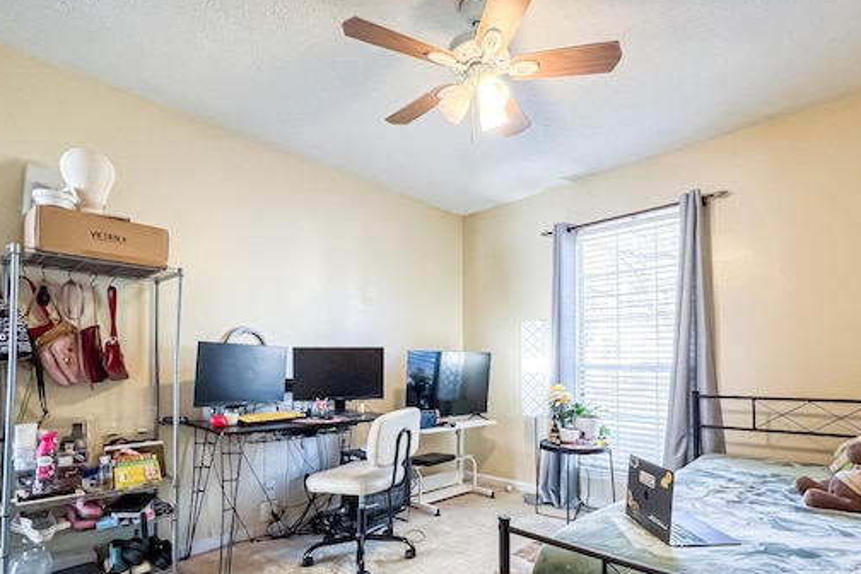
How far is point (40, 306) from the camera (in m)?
2.410
